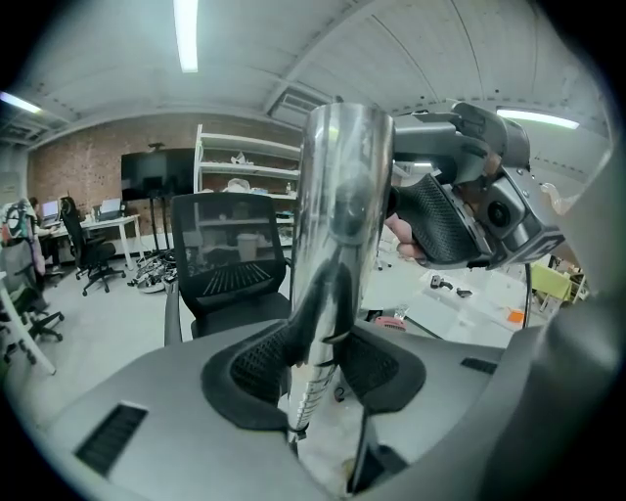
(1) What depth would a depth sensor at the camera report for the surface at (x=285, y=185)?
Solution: From the lens, the surface at (x=285, y=185) is about 3.15 m away.
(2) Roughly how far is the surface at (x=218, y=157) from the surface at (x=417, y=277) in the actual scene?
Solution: The straight-line distance between the surface at (x=218, y=157) and the surface at (x=417, y=277) is 4.27 m.
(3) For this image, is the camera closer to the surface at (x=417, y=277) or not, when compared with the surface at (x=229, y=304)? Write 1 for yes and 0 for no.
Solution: 0
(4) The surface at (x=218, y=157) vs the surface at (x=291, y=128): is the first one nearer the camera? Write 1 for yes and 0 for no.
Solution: 1
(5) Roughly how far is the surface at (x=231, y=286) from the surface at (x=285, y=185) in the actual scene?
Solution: The distance of the surface at (x=231, y=286) from the surface at (x=285, y=185) is about 2.97 m.
